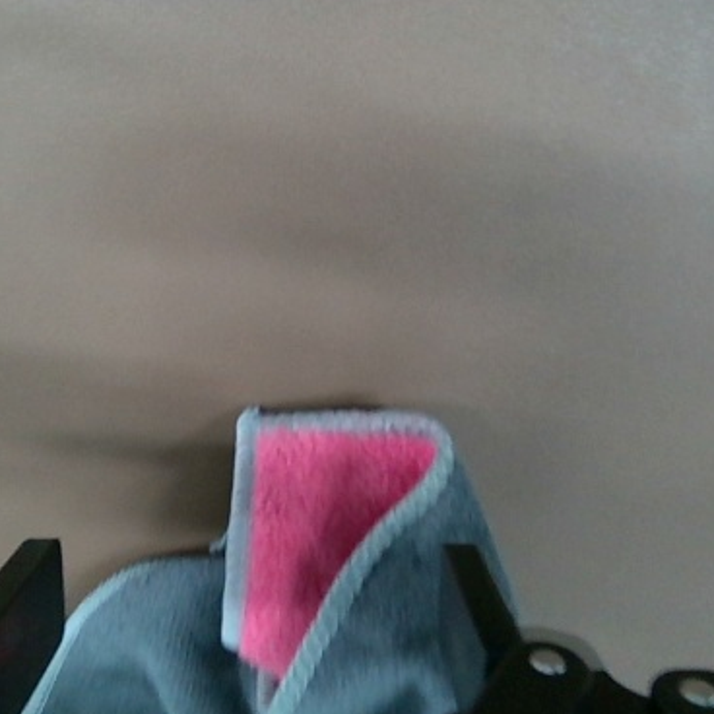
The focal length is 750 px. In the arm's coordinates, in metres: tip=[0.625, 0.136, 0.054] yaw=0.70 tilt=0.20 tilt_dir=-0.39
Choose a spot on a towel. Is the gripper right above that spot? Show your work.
Towel: pixel (323, 604)
Going straight down, the gripper lands at: (252, 483)
Gap right in the image ≈ 0.016 m
Gap up in the image ≈ -0.020 m
Image right, in the arm's axes = (cos(yaw), sin(yaw)) = (cos(0.70), sin(0.70)) = (0.765, 0.644)
Image up, in the arm's axes = (-sin(yaw), cos(yaw)) = (-0.644, 0.765)
Move = gap right × image right + gap up × image up = 0.016 × (0.765, 0.644) + (-0.020) × (-0.644, 0.765) = (0.025, -0.005) m
Target = tip + move = (0.625, 0.136) + (0.025, -0.005) = (0.650, 0.131) m
Length of the move = √(0.025² + (-0.005)²) = 0.025 m
Lined up (within 0.02 m)? 0.025 ≥ 0.02, so no
